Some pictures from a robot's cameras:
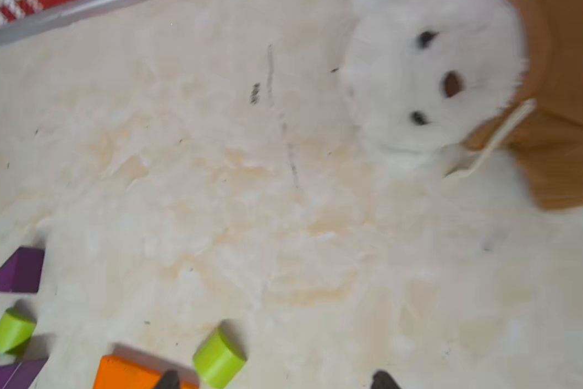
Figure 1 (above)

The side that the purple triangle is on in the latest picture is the left.
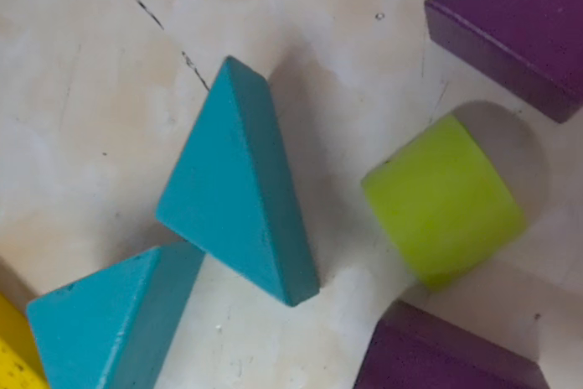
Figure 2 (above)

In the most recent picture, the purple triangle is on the right.
